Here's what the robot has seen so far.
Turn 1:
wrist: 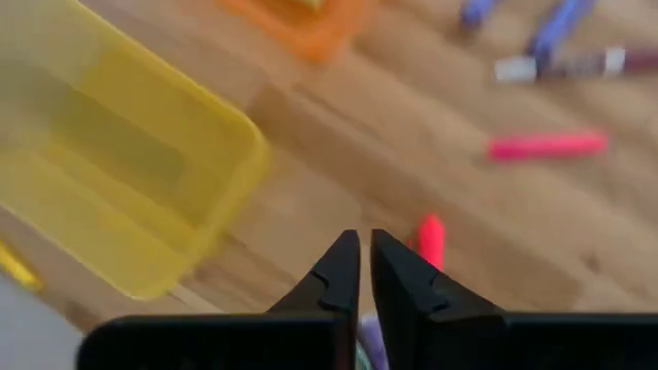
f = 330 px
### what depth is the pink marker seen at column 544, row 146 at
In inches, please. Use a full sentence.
Measured from the camera, the pink marker seen at column 544, row 146 is 9.6 inches away.

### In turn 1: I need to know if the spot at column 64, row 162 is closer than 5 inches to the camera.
No.

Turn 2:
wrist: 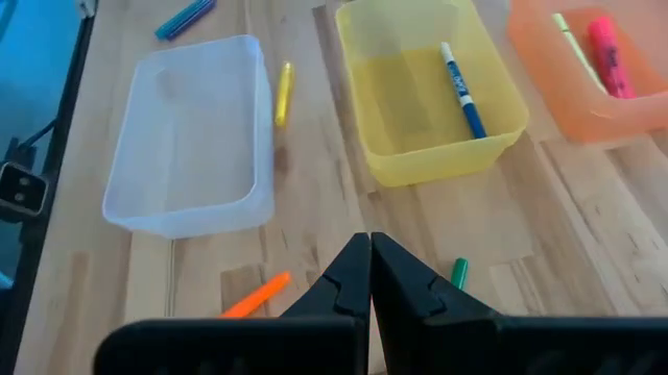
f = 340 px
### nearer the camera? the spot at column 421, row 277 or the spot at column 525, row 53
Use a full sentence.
In the depth comparison of the spot at column 421, row 277 and the spot at column 525, row 53, the closer one is the spot at column 421, row 277.

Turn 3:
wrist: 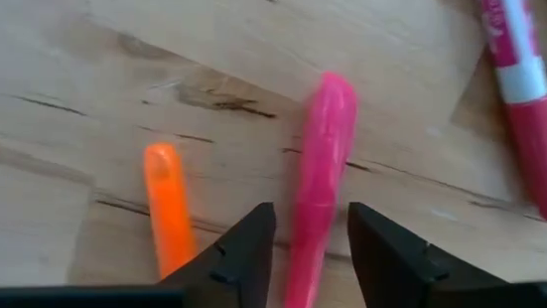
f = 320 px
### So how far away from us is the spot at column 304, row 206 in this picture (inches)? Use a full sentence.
The distance between the camera and the spot at column 304, row 206 comes out to 4.0 inches.

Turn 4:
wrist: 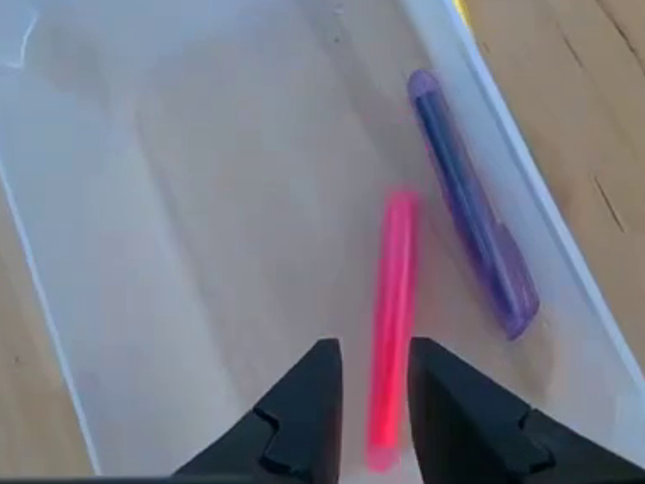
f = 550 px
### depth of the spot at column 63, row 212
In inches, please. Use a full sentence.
The estimated depth of the spot at column 63, row 212 from the camera is 6.6 inches.

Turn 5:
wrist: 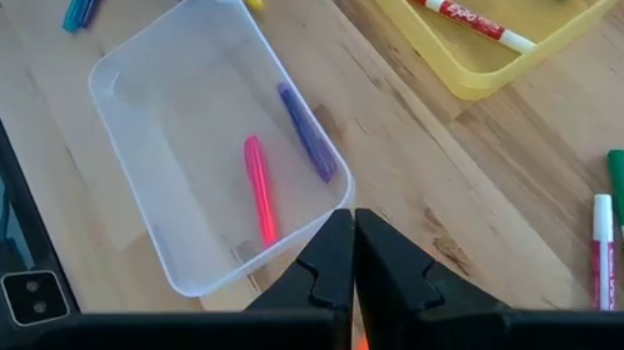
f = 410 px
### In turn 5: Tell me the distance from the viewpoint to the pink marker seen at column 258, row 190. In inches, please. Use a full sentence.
The pink marker seen at column 258, row 190 is at a depth of 11.9 inches.

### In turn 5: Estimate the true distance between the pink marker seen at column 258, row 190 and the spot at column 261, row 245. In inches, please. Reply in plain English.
Straight-line distance, the pink marker seen at column 258, row 190 to the spot at column 261, row 245: 1.6 inches.

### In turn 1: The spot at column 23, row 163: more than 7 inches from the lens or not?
Yes.

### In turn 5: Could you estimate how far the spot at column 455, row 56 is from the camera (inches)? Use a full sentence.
The spot at column 455, row 56 appears at a camera distance of 11.5 inches.

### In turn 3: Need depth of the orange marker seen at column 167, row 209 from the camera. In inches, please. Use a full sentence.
The orange marker seen at column 167, row 209 has a depth from the camera of 3.8 inches.

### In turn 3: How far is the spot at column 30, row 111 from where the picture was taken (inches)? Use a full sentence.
As far as I can tell, the spot at column 30, row 111 is 3.6 inches from the camera.

